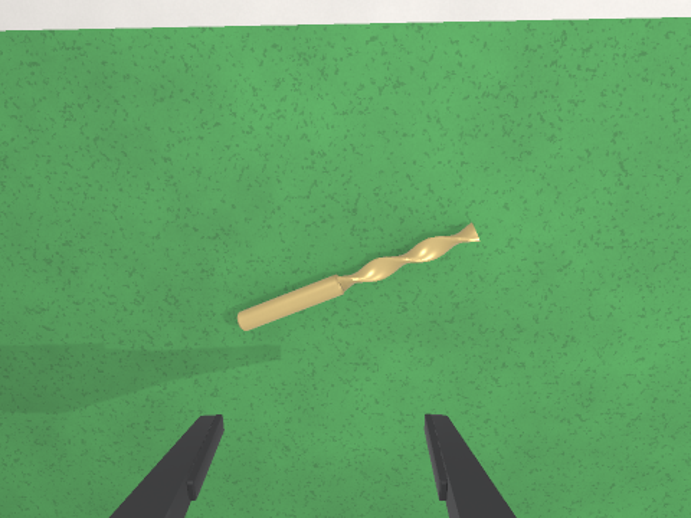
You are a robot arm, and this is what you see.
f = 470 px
**Work out how far the point at (45, 229) is from the camera's viewpoint. Give it in mm.**
201 millimeters.

**Work out how far the point at (498, 183) is from the camera's viewpoint. Give it in mm.**
184 millimeters.

**Work out how far the point at (619, 481) is from the camera's viewpoint. Give it in mm.**
228 millimeters.

**Work out how far the point at (46, 134) is from the camera's viewpoint. Give it in mm.**
187 millimeters.

